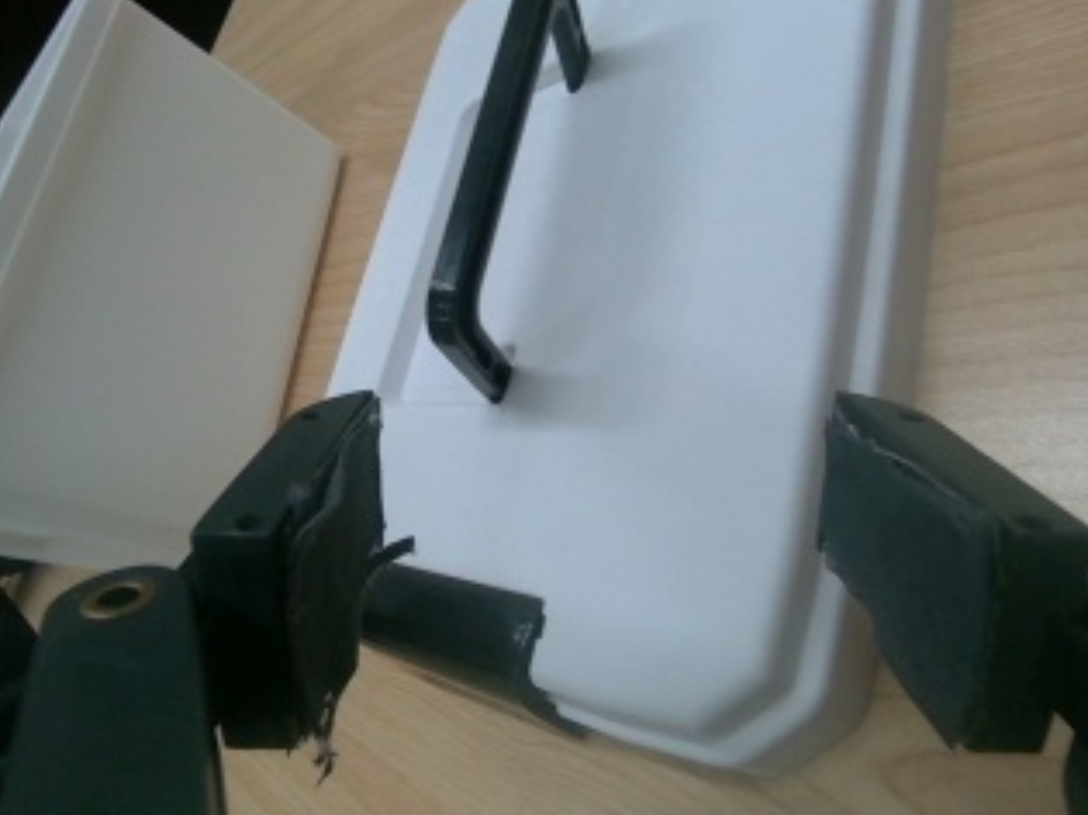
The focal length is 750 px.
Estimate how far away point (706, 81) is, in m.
0.178
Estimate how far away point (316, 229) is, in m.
0.361
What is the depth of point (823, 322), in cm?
13.8
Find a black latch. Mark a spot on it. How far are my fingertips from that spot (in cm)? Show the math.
Where the fingertips would meet: at (597, 443), depth: about 11.2 cm
Black latch: at (454, 616), depth: about 16.8 cm
Ahead = object depth - fingertip depth = 16.8 - 11.2 = 5.6 cm
Right of the fingertips: about -2.7 cm
Down from the fingertips: about 4.2 cm
Distance = sqrt(ahead^2 + right^2 + down^2) = sqrt(5.6^2 + (-2.7)^2 + 4.2^2) = 7.5 cm
